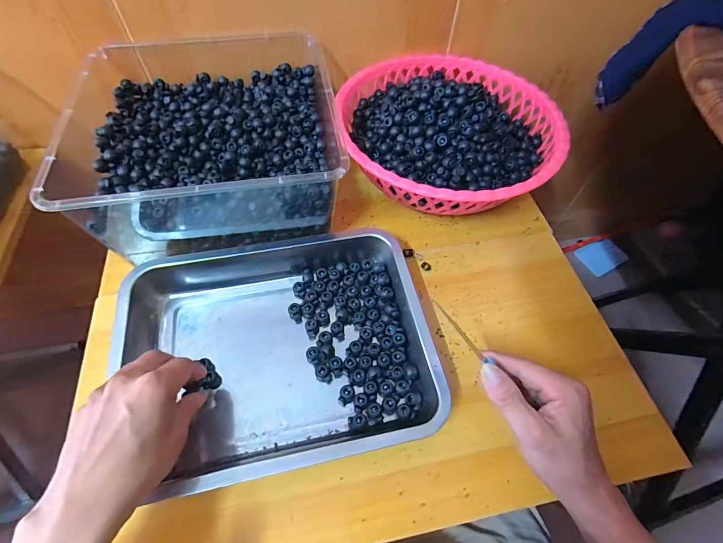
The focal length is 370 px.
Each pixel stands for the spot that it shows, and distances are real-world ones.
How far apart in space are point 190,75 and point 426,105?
0.34 meters

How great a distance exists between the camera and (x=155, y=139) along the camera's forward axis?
473 millimetres

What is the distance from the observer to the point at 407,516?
13.08 inches

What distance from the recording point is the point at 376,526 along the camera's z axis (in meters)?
0.33

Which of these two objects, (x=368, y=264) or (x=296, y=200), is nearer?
(x=296, y=200)

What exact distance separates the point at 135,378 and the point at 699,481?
47.24 inches

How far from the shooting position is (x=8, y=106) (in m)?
0.52

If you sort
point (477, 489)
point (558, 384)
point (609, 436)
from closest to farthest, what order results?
point (558, 384) < point (477, 489) < point (609, 436)

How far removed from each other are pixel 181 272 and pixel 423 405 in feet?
1.04

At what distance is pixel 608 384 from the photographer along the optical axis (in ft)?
1.34

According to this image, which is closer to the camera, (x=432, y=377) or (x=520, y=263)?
(x=432, y=377)

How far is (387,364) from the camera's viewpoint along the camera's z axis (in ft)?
1.31

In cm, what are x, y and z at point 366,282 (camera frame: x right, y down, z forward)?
(0.6, 1.4, 45.0)

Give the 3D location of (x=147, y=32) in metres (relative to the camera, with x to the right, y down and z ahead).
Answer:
(-0.281, -0.313, 0.483)

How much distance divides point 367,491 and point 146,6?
0.62m

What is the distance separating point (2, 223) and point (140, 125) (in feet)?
0.77

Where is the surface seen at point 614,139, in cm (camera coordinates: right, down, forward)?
(60.5, -31.6, 88.1)

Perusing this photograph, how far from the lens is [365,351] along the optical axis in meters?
0.41

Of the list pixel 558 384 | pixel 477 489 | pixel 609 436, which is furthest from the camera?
pixel 609 436

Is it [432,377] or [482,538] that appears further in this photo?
[482,538]

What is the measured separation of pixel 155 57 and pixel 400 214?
0.40 meters

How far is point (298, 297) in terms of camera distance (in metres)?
0.44

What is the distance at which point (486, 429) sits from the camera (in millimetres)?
381
